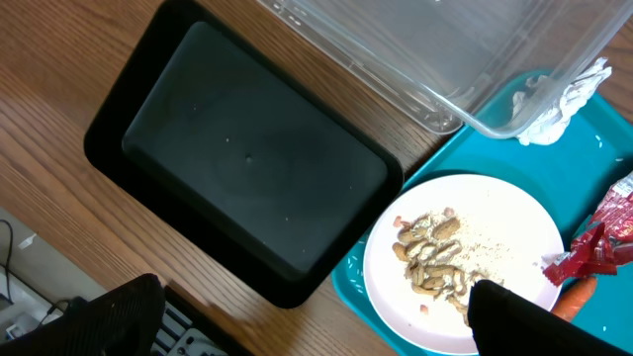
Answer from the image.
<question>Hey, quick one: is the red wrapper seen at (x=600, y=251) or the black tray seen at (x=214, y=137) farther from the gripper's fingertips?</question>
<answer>The red wrapper.</answer>
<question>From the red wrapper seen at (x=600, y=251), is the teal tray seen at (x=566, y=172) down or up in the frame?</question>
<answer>Up.</answer>
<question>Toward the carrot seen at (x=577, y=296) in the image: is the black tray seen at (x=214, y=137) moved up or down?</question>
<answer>Down.</answer>
